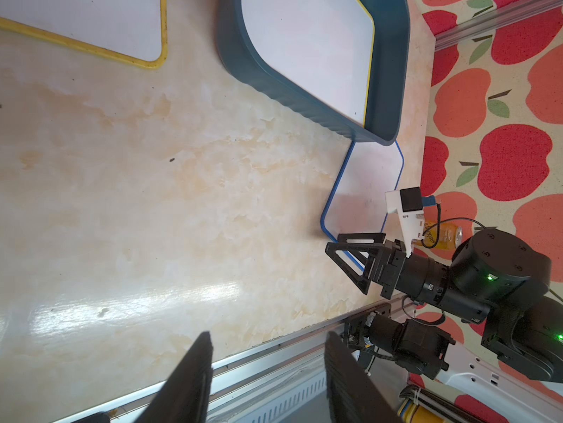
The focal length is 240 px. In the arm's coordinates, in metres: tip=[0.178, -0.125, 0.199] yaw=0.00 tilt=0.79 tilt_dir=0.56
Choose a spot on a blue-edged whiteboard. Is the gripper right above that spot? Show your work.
Blue-edged whiteboard: pixel (364, 190)
Going straight down, the gripper lands at: (150, 249)
Error right in the image ~ 0.404 m
Error up in the image ~ 0.051 m
Image right, in the arm's axes = (cos(yaw), sin(yaw)) = (cos(0.00), sin(0.00)) = (1.000, 0.000)
Image up, in the arm's axes = (-sin(yaw), cos(yaw)) = (0.000, 1.000)
Move = error right * image right + error up * image up = 0.404 * (1.000, 0.000) + 0.051 * (0.000, 1.000) = (0.404, 0.051) m
Target = tip + move = (0.178, -0.125) + (0.404, 0.051) = (0.582, -0.074) m
Distance to move = sqrt(0.404**2 + 0.051**2) = 0.407 m
Lined up (within 0.02 m)? 0.407 >= 0.02, so no
